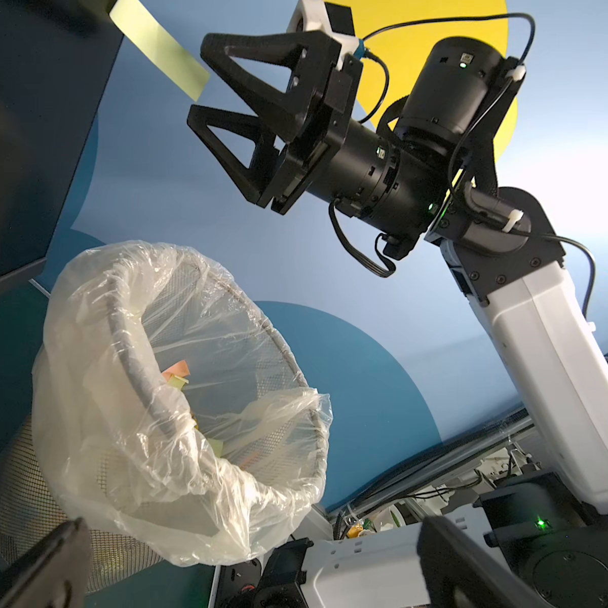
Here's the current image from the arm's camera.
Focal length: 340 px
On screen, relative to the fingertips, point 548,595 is lower.
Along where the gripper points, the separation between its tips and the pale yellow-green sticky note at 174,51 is 21.1 centimetres.
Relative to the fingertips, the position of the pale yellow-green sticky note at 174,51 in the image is higher.
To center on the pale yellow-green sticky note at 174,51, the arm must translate left.
